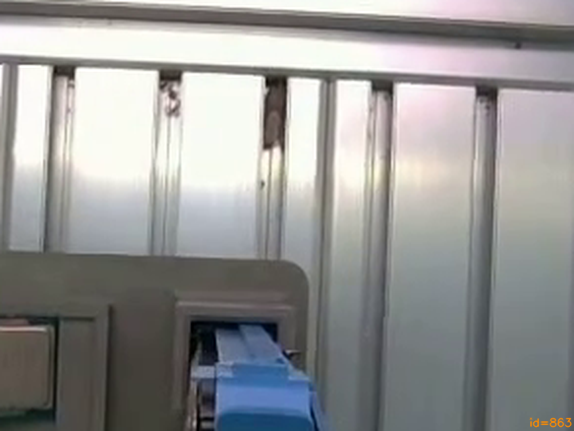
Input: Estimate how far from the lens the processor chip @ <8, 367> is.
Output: The depth of the processor chip @ <8, 367> is 264 millimeters.
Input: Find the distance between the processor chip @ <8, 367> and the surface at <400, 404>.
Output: The segment joining the processor chip @ <8, 367> and the surface at <400, 404> has a length of 144 millimeters.
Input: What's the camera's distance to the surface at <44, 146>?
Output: The surface at <44, 146> appears at a camera distance of 286 millimeters.
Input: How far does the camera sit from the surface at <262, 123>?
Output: The surface at <262, 123> sits 297 millimeters from the camera.
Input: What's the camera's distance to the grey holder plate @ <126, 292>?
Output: Seen from the camera, the grey holder plate @ <126, 292> lies at a depth of 278 millimeters.
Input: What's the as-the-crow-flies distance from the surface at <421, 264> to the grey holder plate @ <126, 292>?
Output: The surface at <421, 264> and the grey holder plate @ <126, 292> are 111 millimeters apart.
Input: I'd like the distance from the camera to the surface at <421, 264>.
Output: The surface at <421, 264> is at a depth of 301 millimeters.
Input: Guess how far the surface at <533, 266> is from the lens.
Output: In camera coordinates, the surface at <533, 266> has a depth of 305 millimeters.
